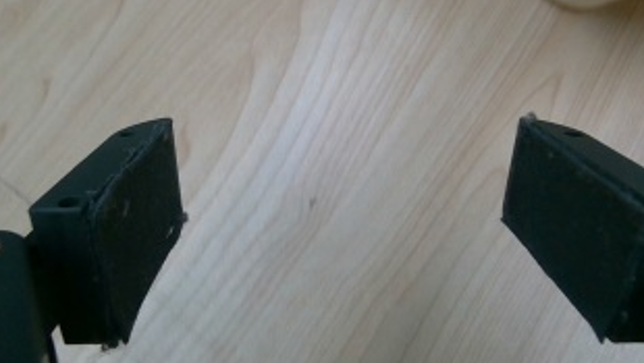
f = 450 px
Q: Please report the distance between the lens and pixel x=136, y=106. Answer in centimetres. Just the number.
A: 22.9
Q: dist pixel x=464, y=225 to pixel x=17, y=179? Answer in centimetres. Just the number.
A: 21.5
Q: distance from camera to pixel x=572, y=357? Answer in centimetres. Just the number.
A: 16.1
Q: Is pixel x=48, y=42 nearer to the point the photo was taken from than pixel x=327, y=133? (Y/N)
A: N.
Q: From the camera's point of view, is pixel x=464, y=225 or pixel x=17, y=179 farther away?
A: pixel x=17, y=179
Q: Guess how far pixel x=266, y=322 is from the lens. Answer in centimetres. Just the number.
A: 18.5
